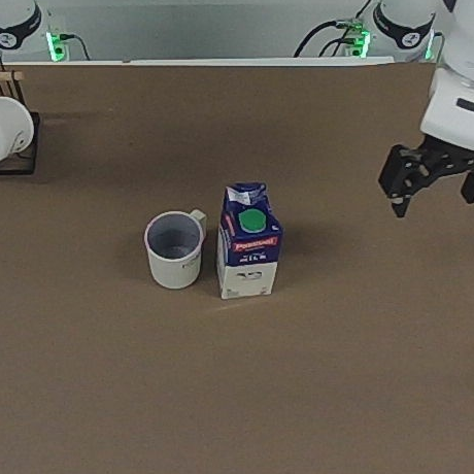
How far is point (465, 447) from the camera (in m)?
0.837
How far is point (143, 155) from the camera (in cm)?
111.3
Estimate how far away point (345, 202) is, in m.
1.066
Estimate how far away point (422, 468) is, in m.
0.820
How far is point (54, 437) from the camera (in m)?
0.835
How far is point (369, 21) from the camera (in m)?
1.372
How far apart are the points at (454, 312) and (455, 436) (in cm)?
18.1
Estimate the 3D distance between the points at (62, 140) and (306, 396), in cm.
60.4
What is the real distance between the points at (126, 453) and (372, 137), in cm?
67.8
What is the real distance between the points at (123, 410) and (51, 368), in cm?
12.0
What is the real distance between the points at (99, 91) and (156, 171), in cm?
22.3
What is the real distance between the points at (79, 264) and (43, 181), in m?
0.177
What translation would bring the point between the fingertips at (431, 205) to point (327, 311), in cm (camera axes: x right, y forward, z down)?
-9.3, 18.3, 16.4
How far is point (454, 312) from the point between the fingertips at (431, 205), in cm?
26.5
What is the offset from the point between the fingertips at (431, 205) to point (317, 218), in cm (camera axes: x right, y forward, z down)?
-9.0, 28.1, 3.1
